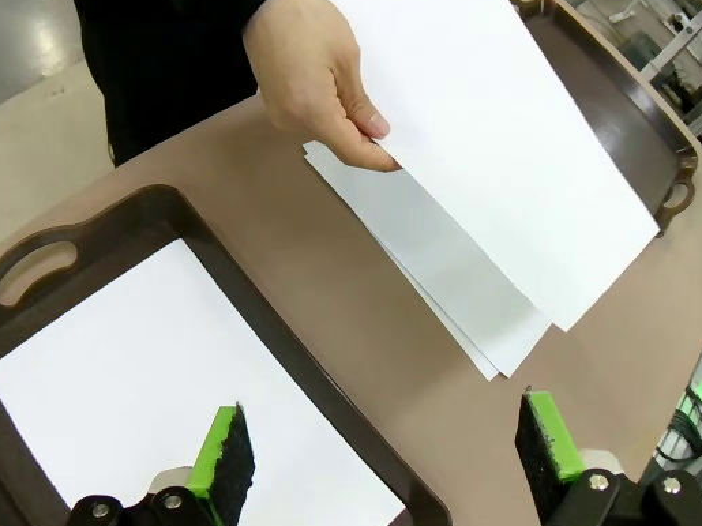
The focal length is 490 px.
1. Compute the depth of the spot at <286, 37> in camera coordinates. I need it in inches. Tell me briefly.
Along the camera's viewing axis, the spot at <286, 37> is 10.6 inches out.
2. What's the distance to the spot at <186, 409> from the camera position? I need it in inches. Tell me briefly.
The depth of the spot at <186, 409> is 14.1 inches.
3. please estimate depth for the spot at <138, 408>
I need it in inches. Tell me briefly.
Measured from the camera, the spot at <138, 408> is 13.7 inches away.
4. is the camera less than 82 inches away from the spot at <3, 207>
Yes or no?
yes
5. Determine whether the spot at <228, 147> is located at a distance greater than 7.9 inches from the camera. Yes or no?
yes
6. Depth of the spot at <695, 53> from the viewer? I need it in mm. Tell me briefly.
Along the camera's viewing axis, the spot at <695, 53> is 2757 millimetres out.
